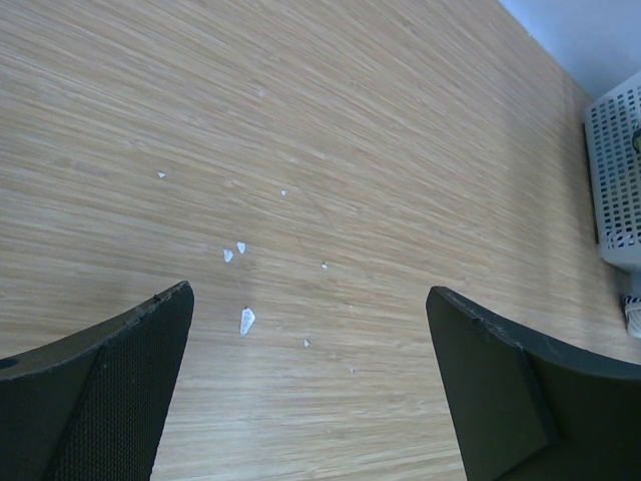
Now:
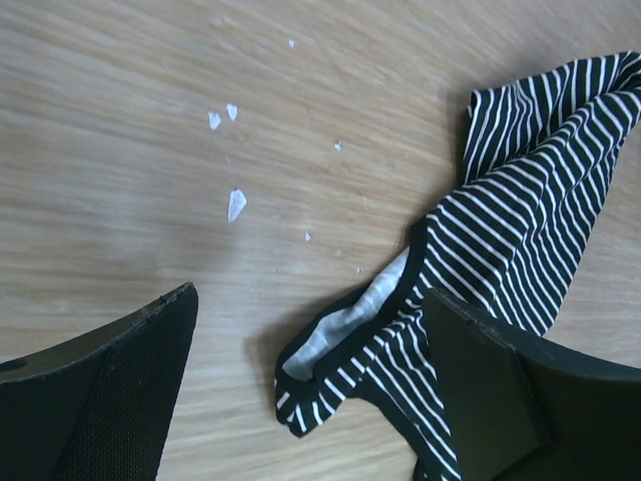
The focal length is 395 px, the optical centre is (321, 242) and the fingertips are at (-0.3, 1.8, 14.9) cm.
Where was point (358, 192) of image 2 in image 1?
[344, 302]
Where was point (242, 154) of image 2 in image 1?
[250, 279]
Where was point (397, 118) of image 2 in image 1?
[370, 239]
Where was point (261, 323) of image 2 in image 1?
[271, 424]
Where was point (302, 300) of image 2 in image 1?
[306, 400]
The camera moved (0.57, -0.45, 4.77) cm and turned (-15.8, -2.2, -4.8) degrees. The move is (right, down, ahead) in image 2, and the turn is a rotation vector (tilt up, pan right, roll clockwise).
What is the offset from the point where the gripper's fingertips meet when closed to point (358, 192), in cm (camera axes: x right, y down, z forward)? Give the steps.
Same point in image 1: (344, 302)
Lens distortion: small
Without the rotation = (344, 302) rotated by (15.8, 2.2, 4.8) degrees = (359, 195)
Disparity in y = 195 - 192 = 3 px, too small to triangulate
Depth by eye ≈ 24.1 cm
Right of the camera = (x - centre x) * depth / focal length = (358 - 321) * 24.1 / 395 = 2.3 cm
Down from the camera = (y - centre y) * depth / focal length = (192 - 242) * 24.1 / 395 = -3.1 cm
From the fingertips = (right, down, depth) - fingertips = (2.3, -3.1, 24.1) - (-0.3, 1.8, 14.9) = (2.6, -4.9, 9.2) cm
Between the fingers? no
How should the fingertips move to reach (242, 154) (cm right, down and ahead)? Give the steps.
Same point in image 1: (250, 279)
Lens distortion: small
Without the rotation = (250, 279) rotated by (15.8, 2.2, 4.8) degrees = (266, 164)
Disparity in x = 266 - 242 = 24 px
Pixels from centre = 266 - 321 = -55 px
Depth = (focal length * move right - pixels from centre * move ahead) / disparity = (395 * 0.57 - (-55) * 4.77) / 24 = (225.15 - (-262.35)) / 24 = 487.5 / 24 = 20.3 cm
Right of the camera = (x - centre x) * depth / focal length = (242 - 321) * 20.3 / 395 = -4.1 cm
Down from the camera = (y - centre y) * depth / focal length = (154 - 242) * 20.3 / 395 = -4.5 cm
From the fingertips = (right, down, depth) - fingertips = (-4.1, -4.5, 20.3) - (-0.3, 1.8, 14.9) = (-3.8, -6.3, 5.4) cm
Between the fingers? no
